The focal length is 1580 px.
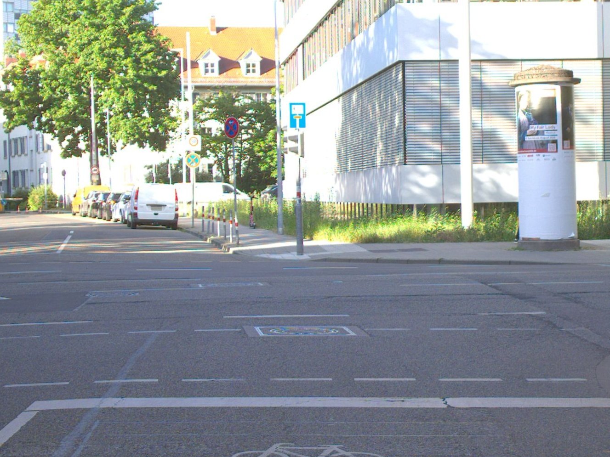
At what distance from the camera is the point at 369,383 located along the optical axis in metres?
12.6

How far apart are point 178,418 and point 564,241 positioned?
26.2 meters

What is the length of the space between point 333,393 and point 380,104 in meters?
44.0

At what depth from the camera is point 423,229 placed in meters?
41.1

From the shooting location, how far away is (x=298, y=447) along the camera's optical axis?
31.3 ft

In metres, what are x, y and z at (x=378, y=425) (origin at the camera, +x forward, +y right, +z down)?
(10.57, 0.49, 1.31)

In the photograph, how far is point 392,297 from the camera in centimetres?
2165

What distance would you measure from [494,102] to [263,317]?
97.0ft

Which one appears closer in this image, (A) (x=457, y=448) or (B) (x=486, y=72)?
(A) (x=457, y=448)

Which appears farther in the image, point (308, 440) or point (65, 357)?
point (65, 357)

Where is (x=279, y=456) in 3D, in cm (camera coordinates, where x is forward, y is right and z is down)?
(923, -15, 132)

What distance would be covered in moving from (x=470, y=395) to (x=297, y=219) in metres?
38.3

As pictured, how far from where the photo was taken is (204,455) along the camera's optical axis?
9.32 meters

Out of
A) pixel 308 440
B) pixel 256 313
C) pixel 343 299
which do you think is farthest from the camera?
pixel 343 299

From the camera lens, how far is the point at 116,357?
1460 centimetres

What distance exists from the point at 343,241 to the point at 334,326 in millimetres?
24251

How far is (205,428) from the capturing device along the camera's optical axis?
10.2 metres

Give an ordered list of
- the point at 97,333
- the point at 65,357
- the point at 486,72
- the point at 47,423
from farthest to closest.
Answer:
the point at 486,72
the point at 97,333
the point at 65,357
the point at 47,423

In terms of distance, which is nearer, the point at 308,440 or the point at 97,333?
the point at 308,440

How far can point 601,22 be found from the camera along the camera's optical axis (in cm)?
4718

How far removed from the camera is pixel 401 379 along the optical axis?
1288 cm

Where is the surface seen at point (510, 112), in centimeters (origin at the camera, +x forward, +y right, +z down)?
(4719, 617, -345)

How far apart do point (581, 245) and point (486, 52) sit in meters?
12.3
